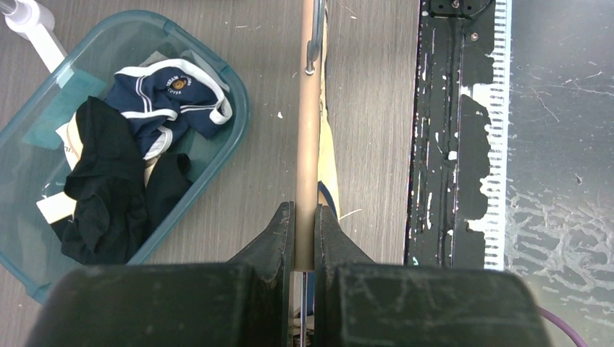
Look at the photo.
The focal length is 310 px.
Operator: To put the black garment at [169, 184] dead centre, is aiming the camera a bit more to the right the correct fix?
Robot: no
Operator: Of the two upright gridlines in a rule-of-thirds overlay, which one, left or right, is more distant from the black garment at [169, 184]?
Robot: right
